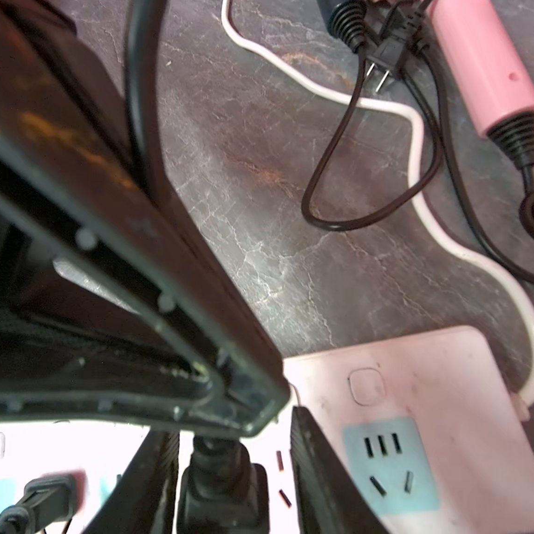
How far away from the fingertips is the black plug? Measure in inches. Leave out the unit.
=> 0.8
